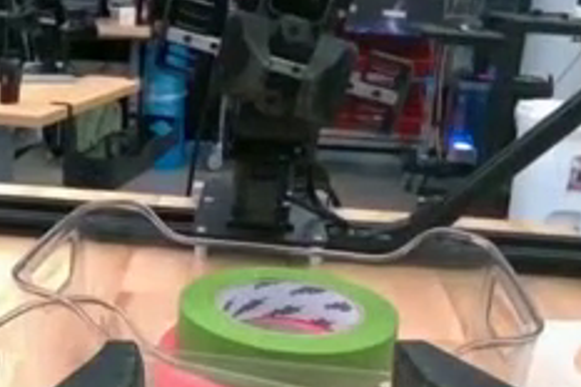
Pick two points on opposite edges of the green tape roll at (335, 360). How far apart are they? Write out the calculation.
Real size: about 11.5 cm
Edge pixels: (178, 330), (397, 330)
Apparent size = 397 - 178 = 219 px
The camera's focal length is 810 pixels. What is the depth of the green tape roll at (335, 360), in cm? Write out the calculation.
Distance from the camera = focal length * real size / apparent size = 810 * 11.5 / 219 = 42.5 cm
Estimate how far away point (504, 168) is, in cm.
72.8
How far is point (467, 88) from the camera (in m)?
4.228
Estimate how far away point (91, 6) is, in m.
4.844
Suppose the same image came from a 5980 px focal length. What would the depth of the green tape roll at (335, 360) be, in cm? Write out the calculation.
Distance from the camera = focal length * real size / apparent size = 5980 * 11.5 / 219 = 314.0 cm
